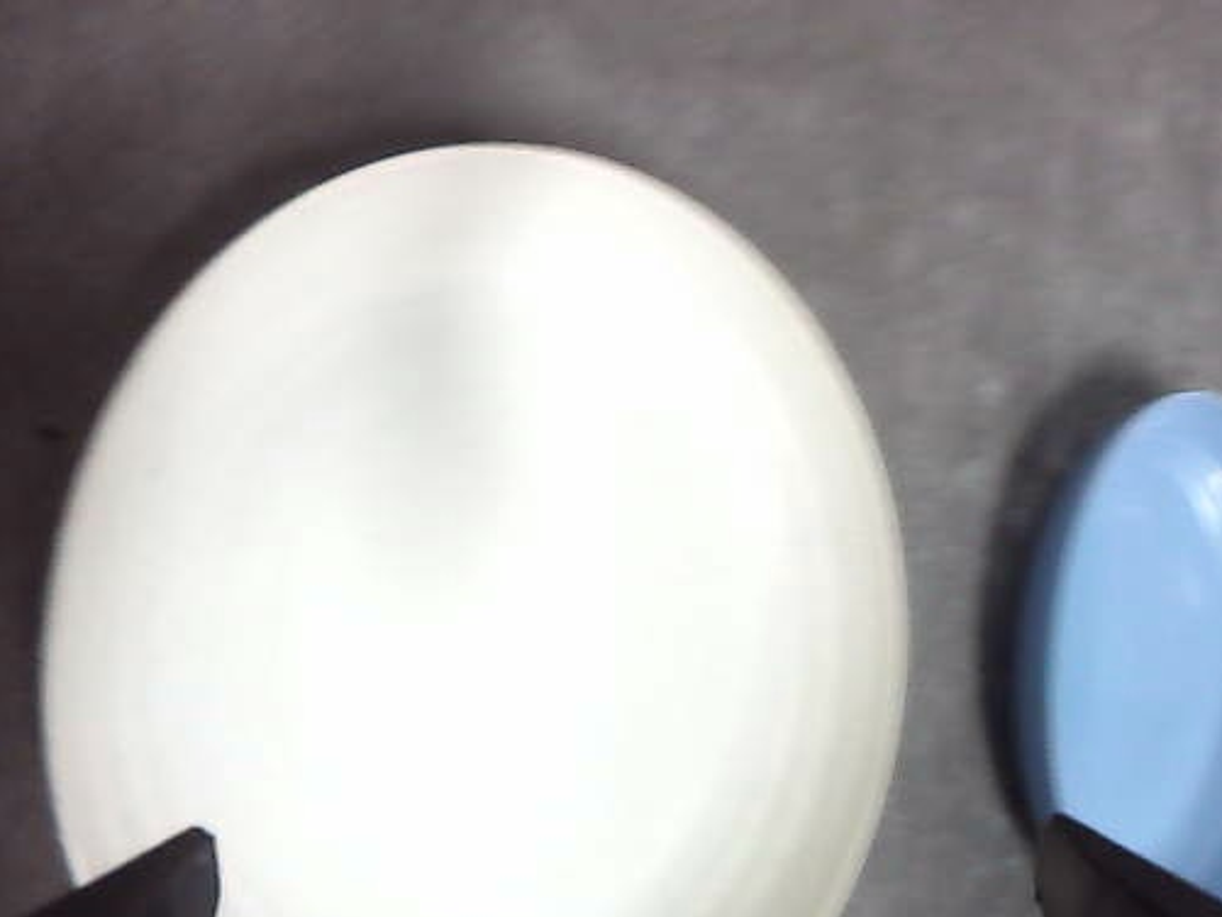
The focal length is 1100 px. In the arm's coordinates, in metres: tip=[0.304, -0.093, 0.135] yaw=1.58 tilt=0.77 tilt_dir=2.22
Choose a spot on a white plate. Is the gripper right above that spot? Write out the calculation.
White plate: at (481, 632)
Where the gripper would land: (278, 776)
Gap right in the image ≈ 0.044 m
Gap up in the image ≈ 0.028 m
Image right, in the arm's axes = (cos(yaw), sin(yaw)) = (cos(1.58), sin(1.58)) = (-0.009, 1.000)
Image up, in the arm's axes = (-sin(yaw), cos(yaw)) = (-1.000, -0.009)
Move = gap right · image right + gap up · image up = 0.044 · (-0.009, 1.000) + 0.028 · (-1.000, -0.009) = (-0.028, 0.044) m
Target = tip + move = (0.304, -0.093) + (-0.028, 0.044) = (0.276, -0.049) m
Distance to move = √((-0.028)² + 0.044²) = 0.052 m
Lined up (within 0.02 m)? 0.052 ≥ 0.02, so no
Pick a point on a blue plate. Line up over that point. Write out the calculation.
Blue plate: at (1174, 637)
Where the gripper would land: (278, 776)
Gap right in the image ≈ 0.344 m
Gap up in the image ≈ 0.029 m
Image right, in the arm's axes = (cos(yaw), sin(yaw)) = (cos(1.58), sin(1.58)) = (-0.009, 1.000)
Image up, in the arm's axes = (-sin(yaw), cos(yaw)) = (-1.000, -0.009)
Move = gap right · image right + gap up · image up = 0.344 · (-0.009, 1.000) + 0.029 · (-1.000, -0.009) = (-0.032, 0.344) m
Target = tip + move = (0.304, -0.093) + (-0.032, 0.344) = (0.272, 0.251) m
Distance to move = √((-0.032)² + 0.344²) = 0.345 m
Lined up to begin with (within 0.02 m)? 0.345 ≥ 0.02, so no
